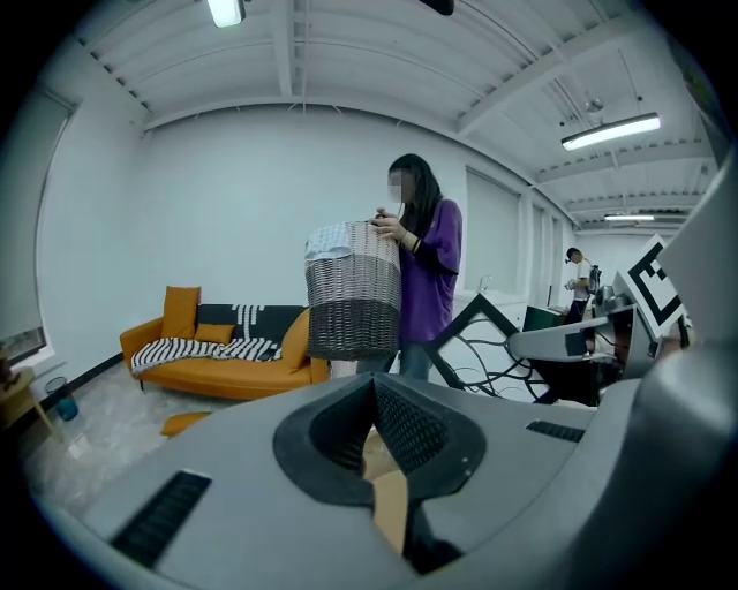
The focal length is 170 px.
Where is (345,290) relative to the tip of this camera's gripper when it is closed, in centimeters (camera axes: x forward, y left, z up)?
(40.5, 8.6, 5.4)

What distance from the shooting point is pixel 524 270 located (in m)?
2.508

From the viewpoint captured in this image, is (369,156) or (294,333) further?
(369,156)

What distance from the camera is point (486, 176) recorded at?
2.043m

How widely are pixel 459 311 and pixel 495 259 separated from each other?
4.037 ft

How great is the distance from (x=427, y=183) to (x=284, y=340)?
135.2 centimetres

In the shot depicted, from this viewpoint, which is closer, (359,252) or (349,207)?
(359,252)

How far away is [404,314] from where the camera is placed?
2.538ft

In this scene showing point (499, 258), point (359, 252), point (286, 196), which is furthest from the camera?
point (499, 258)

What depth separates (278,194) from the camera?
54.40 inches

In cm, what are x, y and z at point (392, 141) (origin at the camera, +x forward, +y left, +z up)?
(157.8, -23.6, 167.0)

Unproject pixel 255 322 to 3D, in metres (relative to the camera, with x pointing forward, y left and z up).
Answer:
(1.400, 1.051, -0.282)

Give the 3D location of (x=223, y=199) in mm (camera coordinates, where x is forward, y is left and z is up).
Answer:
(1238, 1398, 862)

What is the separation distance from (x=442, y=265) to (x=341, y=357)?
0.489 m

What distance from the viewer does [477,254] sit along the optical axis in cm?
215.6

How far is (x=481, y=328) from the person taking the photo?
186 millimetres

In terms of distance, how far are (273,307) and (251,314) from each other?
0.216 meters

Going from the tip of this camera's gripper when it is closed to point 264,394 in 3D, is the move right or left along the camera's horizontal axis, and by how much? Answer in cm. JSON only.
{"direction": "left", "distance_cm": 68.7}

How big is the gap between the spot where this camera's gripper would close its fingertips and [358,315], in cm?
41.1

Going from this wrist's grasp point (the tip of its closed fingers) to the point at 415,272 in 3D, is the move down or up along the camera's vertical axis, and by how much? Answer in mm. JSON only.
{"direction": "up", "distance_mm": 133}

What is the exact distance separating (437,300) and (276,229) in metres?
1.478

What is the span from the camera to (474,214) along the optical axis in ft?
6.770

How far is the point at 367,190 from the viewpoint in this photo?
1.593 meters

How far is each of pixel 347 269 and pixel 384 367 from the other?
631 mm

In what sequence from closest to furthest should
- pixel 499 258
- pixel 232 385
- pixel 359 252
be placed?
pixel 359 252 → pixel 232 385 → pixel 499 258

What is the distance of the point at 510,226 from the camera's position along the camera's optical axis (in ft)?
7.752

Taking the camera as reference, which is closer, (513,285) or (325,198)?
(325,198)
